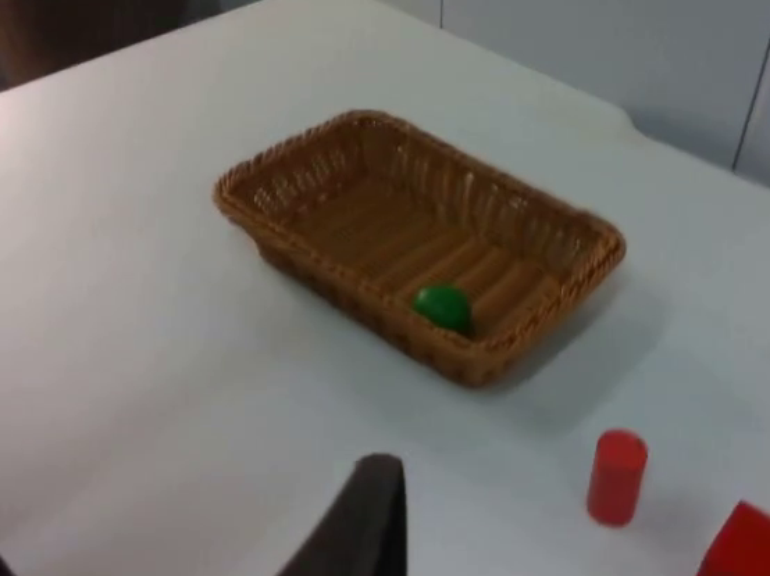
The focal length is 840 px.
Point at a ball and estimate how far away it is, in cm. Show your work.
Position in the image: (441, 307)
Endpoints: (416, 296), (471, 315)
Size in the image = sqrt((471 - 416)^2 + (315 - 296)^2) = 58 px
Actual size: about 4.1 cm
Depth = focal length * actual size / size in the image = 840 * 4.1 / 58 = 59.4 cm
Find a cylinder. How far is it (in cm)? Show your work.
Position in the image: (616, 476)
Endpoints: (590, 473), (641, 482)
Size in the image = sqrt((641 - 590)^2 + (482 - 473)^2) = 52 px
Actual size: about 2.9 cm
Depth = focal length * actual size / size in the image = 840 * 2.9 / 52 = 46.8 cm
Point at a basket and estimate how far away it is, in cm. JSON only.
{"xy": [334, 282], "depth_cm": 59.0}
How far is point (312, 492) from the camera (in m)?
0.53
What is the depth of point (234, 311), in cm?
65.2
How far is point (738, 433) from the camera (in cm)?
56.6
